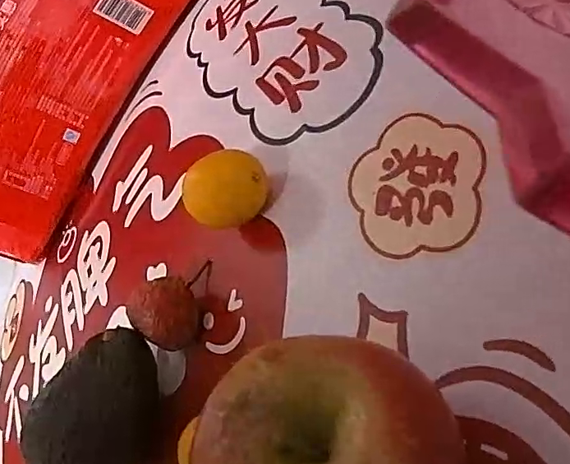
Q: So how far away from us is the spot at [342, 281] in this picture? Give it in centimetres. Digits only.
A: 16.4
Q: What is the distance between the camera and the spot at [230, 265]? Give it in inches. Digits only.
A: 8.2
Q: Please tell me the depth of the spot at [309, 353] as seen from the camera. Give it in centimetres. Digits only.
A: 10.3
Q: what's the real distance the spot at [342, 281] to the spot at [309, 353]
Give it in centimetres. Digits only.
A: 6.3
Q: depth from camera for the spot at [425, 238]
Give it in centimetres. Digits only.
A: 14.8
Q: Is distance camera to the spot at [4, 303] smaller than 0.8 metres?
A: Yes.
